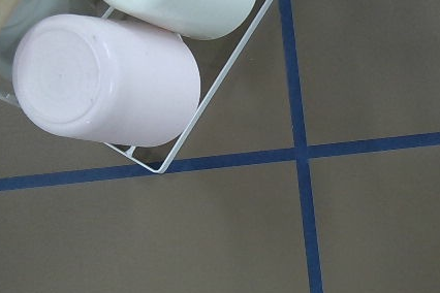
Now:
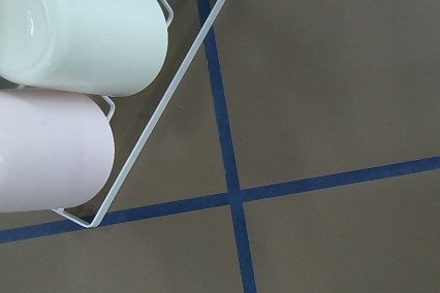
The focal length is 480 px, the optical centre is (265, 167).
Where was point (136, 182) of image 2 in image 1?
[204, 131]
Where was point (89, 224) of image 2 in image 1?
[156, 170]
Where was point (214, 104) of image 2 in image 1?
[285, 59]
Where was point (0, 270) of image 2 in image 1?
[65, 210]
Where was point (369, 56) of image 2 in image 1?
out of view
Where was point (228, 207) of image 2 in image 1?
[294, 163]
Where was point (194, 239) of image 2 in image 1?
[258, 192]
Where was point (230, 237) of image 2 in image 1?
[295, 192]
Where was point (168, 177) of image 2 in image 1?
[236, 129]
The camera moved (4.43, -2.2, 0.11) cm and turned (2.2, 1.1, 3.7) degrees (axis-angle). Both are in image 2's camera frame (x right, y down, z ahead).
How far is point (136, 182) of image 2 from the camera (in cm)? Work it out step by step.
Same point in image 1: (204, 131)
Lens distortion: small
Corrected for the turn = (204, 131) rotated by (-2.2, -1.1, -3.7) degrees = (193, 154)
Shift in x = 193 - 136 = 57 px
Pixels from centre = 193 - 265 = -72 px
Depth = (focal length * move right - pixels from centre * move ahead) / shift = (480 * 4.43 - (-72) * 0.11) / 57 = (2126.4 - (-7.92)) / 57 = 2134.32 / 57 = 37.4 cm
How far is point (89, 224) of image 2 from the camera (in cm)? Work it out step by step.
Same point in image 1: (156, 170)
Lens distortion: small
Corrected for the turn = (156, 170) rotated by (-2.2, -1.1, -3.7) degrees = (147, 196)
Shift in x = 147 - 89 = 58 px
Pixels from centre = 147 - 265 = -118 px
Depth = (focal length * move right - pixels from centre * move ahead) / shift = (480 * 4.43 - (-118) * 0.11) / 58 = (2126.4 - (-12.98)) / 58 = 2139.38 / 58 = 36.9 cm
